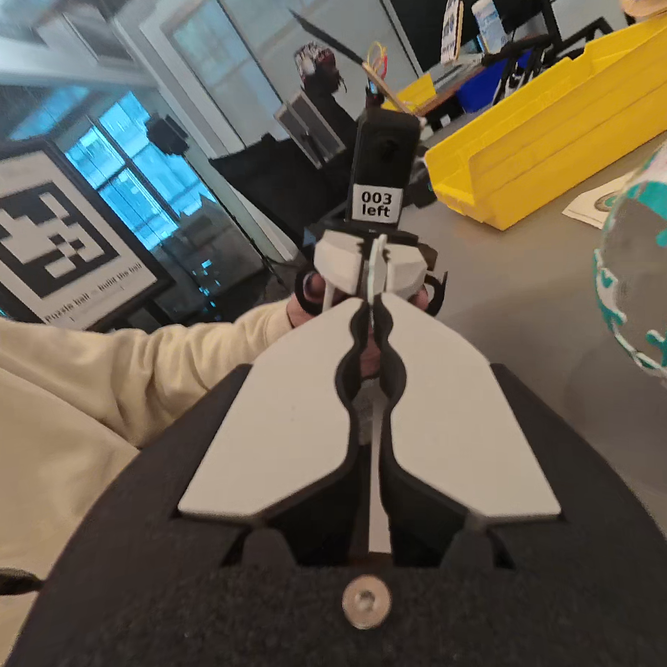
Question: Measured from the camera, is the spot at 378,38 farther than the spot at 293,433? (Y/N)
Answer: Y

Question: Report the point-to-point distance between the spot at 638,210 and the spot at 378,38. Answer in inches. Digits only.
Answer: 211.7

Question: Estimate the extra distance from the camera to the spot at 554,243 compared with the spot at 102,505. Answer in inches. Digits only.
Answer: 11.9

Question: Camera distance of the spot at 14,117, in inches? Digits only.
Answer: 150.7

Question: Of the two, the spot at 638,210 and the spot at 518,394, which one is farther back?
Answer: spot at 638,210

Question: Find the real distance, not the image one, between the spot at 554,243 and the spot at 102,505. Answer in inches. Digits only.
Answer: 16.4

